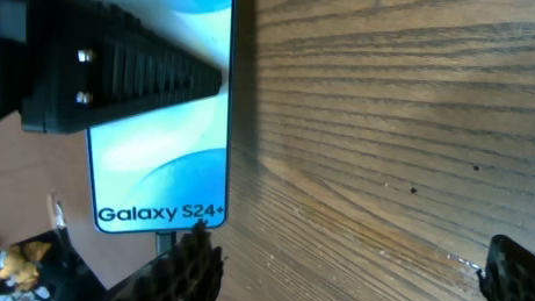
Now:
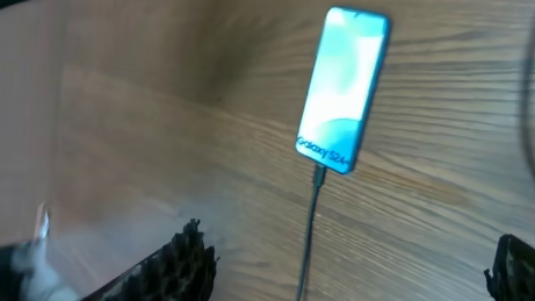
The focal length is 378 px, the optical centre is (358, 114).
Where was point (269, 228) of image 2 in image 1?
[226, 259]
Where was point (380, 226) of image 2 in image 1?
[345, 287]
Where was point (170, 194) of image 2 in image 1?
hidden
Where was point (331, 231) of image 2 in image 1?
[291, 281]
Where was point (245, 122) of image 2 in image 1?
hidden
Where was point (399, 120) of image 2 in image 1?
[346, 135]
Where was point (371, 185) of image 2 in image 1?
[325, 229]
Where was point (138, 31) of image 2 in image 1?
hidden
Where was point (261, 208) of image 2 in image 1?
[213, 234]
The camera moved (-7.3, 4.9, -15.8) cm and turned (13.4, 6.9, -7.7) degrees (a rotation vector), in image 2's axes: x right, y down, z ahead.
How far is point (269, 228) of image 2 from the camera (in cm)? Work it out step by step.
Match in image 1: (226, 259)
Lens distortion: small
With the camera's turn undone = (226, 259) rotated by (-13.4, -6.9, 7.7) degrees = (122, 358)
Parallax in x = 122 - 269 = -147 px
Pixels from centre = 122 - 358 = -236 px
Depth = (focal length * move right - pixels from centre * move ahead) / parallax = (378 * (-7.3) - (-236) * (-15.8)) / (-147) = (-2759.4 - 3728.8) / (-147) = -6488.2 / (-147) = 44.1 cm
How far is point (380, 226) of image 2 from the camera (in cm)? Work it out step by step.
Match in image 1: (345, 287)
Lens distortion: small
With the camera's turn undone = (345, 287) rotated by (-13.4, -6.9, 7.7) degrees = (259, 406)
Parallax in y = 406 - 226 = 180 px
Pixels from centre = 406 - 114 = 292 px
Depth = (focal length * move down - pixels from centre * move ahead) / parallax = (378 * 4.9 - 292 * (-15.8)) / 180 = (1852.2 - (-4613.6)) / 180 = 6465.8 / 180 = 35.9 cm
